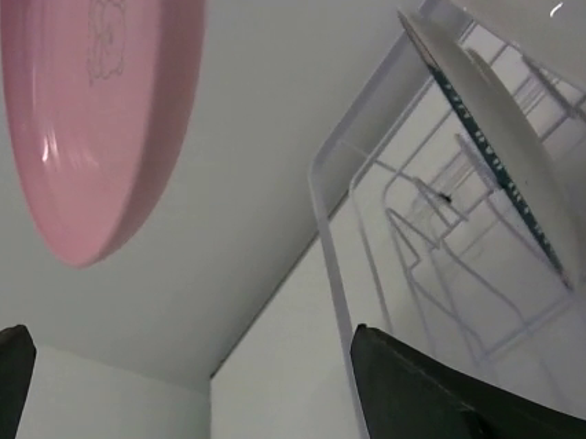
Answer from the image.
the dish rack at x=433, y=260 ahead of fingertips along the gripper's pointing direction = 20.8 cm
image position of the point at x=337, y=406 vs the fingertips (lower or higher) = lower
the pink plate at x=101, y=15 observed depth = 24.0 cm
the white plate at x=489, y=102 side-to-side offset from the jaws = right: 12.1 cm
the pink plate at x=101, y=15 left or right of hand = left
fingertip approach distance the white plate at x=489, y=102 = 11.2 cm
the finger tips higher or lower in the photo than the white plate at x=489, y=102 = lower
